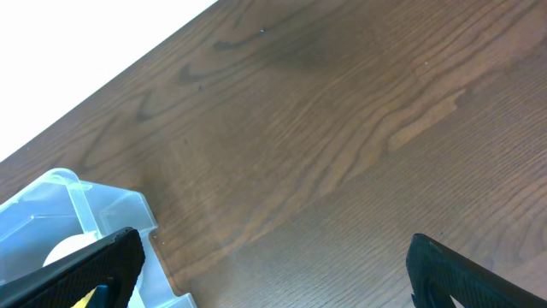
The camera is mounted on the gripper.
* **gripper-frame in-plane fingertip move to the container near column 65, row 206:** left 27.2 cm and down 14.3 cm
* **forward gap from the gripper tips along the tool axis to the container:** 22.5 cm
